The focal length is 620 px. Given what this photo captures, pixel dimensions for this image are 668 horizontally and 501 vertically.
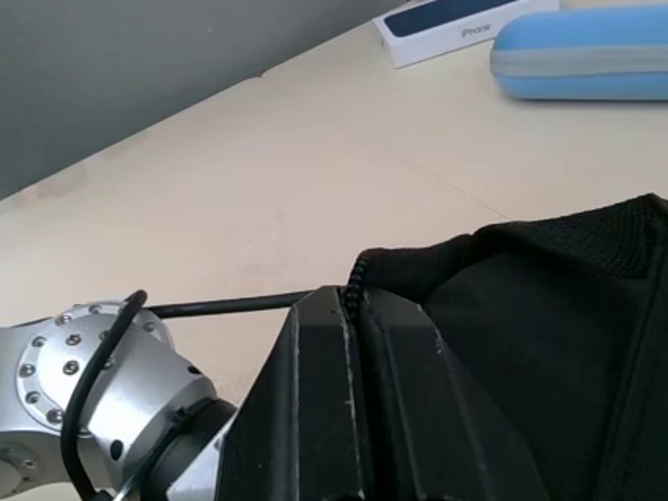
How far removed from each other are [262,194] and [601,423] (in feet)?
1.34

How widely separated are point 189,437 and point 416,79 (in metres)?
0.47

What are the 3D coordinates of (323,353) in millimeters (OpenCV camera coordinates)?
(-1, 12, 74)

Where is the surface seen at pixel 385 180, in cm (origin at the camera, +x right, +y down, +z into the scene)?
(3.8, -5.2, 46.8)

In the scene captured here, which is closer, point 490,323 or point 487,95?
point 490,323

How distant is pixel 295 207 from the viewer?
1.536 ft

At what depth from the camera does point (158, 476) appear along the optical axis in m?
0.20

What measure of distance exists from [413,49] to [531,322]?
55.5 cm

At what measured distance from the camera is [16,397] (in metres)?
0.21

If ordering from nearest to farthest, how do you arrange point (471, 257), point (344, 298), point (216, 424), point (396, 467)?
point (396, 467)
point (344, 298)
point (471, 257)
point (216, 424)

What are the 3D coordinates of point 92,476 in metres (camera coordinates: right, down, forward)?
(-0.087, 0.081, 0.217)

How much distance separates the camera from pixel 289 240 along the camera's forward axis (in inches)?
17.11

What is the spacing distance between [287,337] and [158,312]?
200mm

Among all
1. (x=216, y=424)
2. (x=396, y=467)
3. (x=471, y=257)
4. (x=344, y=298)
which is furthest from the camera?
(x=216, y=424)

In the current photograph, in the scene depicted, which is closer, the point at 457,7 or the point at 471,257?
the point at 471,257

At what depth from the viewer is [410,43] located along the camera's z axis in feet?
2.06

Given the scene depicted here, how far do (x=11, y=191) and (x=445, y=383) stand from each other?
0.77m

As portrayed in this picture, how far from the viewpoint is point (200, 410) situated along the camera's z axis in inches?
8.50

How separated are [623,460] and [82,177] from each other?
612 mm

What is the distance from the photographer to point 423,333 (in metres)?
0.08

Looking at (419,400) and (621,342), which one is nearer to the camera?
(419,400)

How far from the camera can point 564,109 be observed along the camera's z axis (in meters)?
0.49

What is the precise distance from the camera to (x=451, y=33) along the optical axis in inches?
24.53
